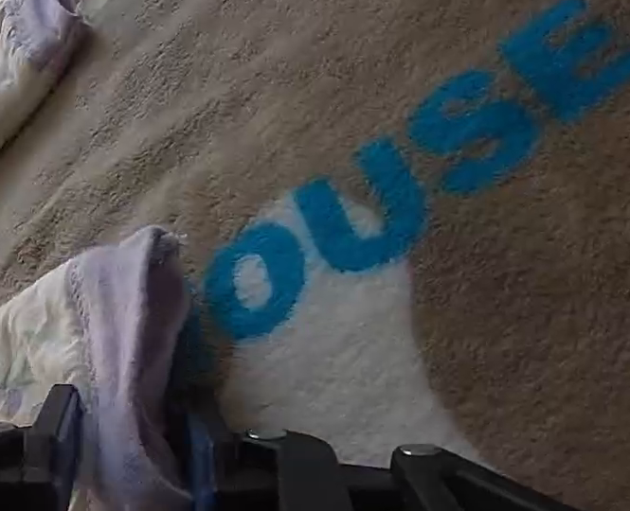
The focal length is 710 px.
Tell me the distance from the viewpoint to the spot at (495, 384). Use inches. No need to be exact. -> 5 inches or so.
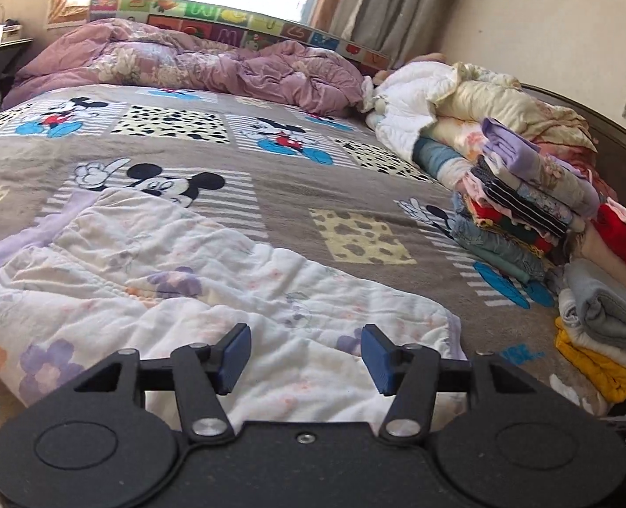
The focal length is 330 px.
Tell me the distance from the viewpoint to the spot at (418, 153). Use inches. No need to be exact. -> 40 inches or so.
